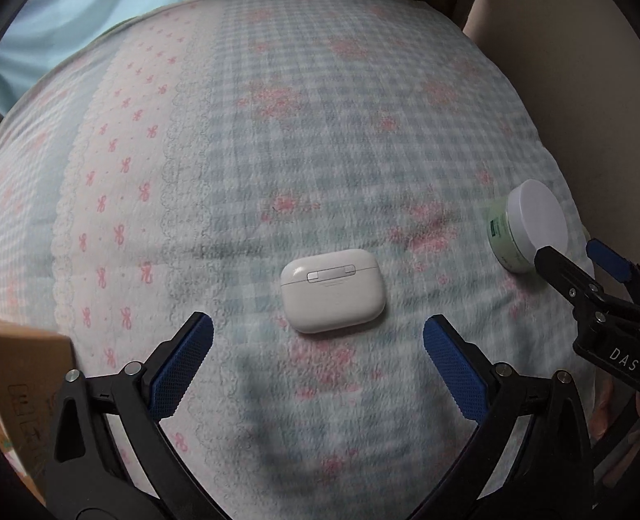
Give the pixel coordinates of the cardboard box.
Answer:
(27, 387)

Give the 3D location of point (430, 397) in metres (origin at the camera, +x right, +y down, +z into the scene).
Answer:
(0.073, 0.092, 0.139)

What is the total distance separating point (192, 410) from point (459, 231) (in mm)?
221

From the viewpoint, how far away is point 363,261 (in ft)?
0.493

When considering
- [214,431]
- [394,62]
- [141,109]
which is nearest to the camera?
[214,431]

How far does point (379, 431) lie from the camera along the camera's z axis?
133 millimetres

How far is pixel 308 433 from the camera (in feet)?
0.428

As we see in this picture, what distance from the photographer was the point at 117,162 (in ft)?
0.506

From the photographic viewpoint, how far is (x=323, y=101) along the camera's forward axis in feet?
0.588

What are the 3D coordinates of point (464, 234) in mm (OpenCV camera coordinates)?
(106, -17, 165)

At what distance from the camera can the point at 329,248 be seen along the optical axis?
0.509 ft

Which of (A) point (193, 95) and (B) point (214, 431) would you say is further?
(A) point (193, 95)

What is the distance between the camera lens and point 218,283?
0.145 m

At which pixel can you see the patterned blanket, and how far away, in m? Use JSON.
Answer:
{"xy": [278, 156], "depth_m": 0.165}

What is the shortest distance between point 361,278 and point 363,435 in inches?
4.03

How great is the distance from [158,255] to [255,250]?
0.225 ft

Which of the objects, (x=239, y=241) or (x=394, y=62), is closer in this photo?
(x=239, y=241)

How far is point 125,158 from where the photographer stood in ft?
0.510

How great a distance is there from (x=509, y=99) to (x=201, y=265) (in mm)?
385
